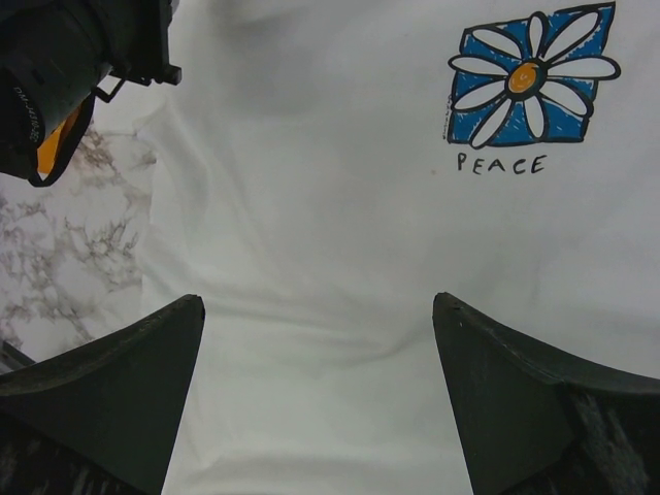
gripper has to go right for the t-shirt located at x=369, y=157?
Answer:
Yes
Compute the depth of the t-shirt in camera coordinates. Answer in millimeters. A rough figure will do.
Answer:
274
